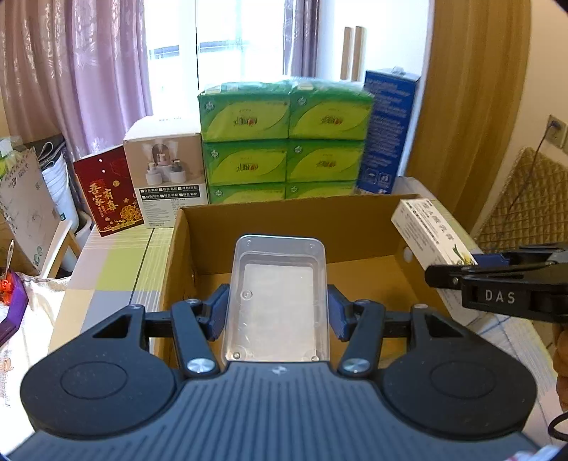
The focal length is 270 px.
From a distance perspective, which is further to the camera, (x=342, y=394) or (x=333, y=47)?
(x=333, y=47)

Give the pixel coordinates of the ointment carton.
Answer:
(431,233)

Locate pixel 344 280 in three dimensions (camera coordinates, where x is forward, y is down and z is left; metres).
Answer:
(0.373, 0.060, -0.088)

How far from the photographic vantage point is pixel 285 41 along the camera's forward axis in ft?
3.36

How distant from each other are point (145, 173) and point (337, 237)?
11.79 inches

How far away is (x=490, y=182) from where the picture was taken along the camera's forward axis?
2.571ft

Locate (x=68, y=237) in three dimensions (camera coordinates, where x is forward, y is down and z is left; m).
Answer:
(0.877, -0.002, 0.925)

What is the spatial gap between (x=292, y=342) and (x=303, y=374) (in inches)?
2.43

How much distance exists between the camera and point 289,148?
37.6 cm

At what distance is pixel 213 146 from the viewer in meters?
0.35

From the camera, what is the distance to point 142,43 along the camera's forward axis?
0.77m

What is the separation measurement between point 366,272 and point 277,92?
0.28 m

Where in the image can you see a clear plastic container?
[279,294]

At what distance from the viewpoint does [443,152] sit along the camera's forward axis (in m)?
0.65

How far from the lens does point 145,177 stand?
365 mm

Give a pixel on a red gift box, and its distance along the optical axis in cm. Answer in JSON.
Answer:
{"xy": [106, 191], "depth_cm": 35.9}

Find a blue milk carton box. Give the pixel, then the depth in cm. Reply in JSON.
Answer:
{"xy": [386, 131], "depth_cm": 39.8}

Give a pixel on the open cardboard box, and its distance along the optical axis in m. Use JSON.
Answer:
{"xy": [284, 216], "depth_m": 0.324}

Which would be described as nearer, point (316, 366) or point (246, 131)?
point (316, 366)

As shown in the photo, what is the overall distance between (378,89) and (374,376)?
42.4 cm

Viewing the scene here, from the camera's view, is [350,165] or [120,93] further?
[120,93]

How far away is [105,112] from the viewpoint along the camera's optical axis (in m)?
0.92

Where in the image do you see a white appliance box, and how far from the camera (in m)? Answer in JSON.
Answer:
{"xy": [166, 177], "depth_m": 0.372}
